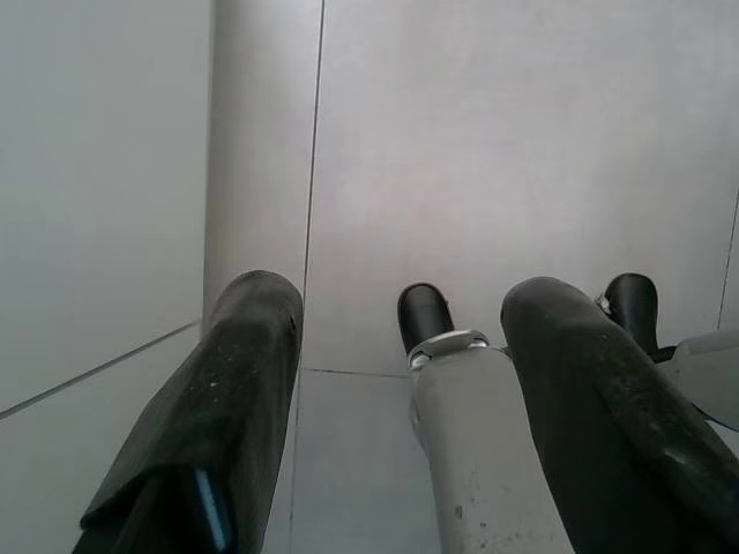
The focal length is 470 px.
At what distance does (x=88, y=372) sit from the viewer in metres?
0.41

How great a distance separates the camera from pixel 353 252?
2.137 ft

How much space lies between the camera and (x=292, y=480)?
679 mm

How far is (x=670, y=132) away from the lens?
0.62 m

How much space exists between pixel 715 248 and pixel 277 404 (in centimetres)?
74.6

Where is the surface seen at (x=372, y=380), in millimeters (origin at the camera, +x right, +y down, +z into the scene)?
(-2, 148, 668)

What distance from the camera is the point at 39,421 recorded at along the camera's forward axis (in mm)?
359

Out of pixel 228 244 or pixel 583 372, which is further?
pixel 228 244

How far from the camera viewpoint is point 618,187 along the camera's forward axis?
63.3 cm

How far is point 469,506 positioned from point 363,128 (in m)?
0.55

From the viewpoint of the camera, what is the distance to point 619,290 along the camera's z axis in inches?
25.28

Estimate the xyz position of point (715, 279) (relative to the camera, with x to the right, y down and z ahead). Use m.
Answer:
(0.470, 0.005, 0.644)

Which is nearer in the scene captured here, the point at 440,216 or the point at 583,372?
the point at 583,372

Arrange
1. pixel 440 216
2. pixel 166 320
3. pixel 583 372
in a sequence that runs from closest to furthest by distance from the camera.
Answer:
pixel 583 372
pixel 166 320
pixel 440 216

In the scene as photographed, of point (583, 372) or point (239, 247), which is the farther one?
point (239, 247)

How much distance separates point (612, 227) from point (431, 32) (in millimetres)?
357

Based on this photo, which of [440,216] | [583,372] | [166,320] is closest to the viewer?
[583,372]

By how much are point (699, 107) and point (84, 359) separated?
77.4 centimetres

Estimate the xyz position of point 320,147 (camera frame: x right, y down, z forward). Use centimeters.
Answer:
(-7.2, -17.4, 63.7)

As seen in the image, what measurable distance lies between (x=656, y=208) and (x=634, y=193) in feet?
0.12

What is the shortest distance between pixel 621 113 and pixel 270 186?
1.578 ft

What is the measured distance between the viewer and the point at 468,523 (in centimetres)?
14.8

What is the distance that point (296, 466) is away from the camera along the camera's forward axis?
0.68 metres
